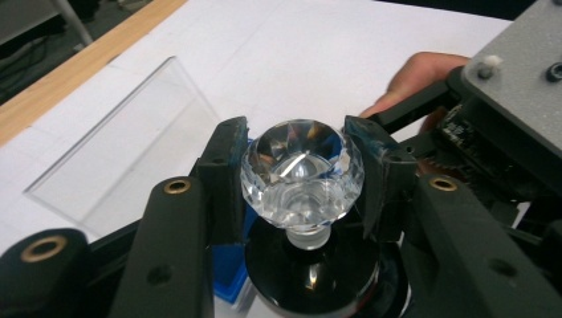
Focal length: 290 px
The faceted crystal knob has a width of 0.037 meters.
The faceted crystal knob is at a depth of 0.091 meters.
